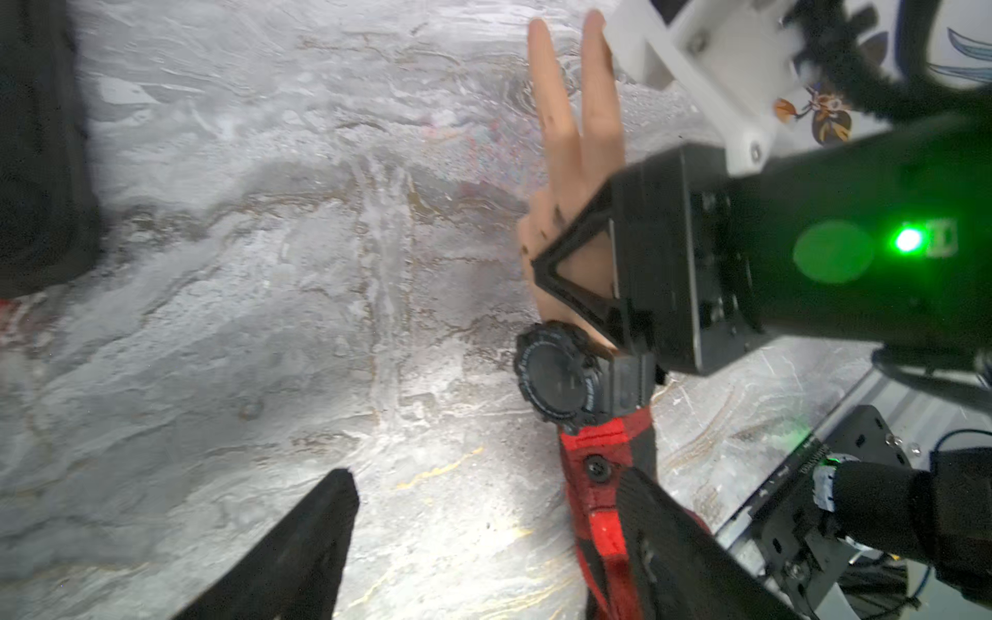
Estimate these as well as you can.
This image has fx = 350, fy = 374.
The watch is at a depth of 7in.
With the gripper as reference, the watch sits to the right.
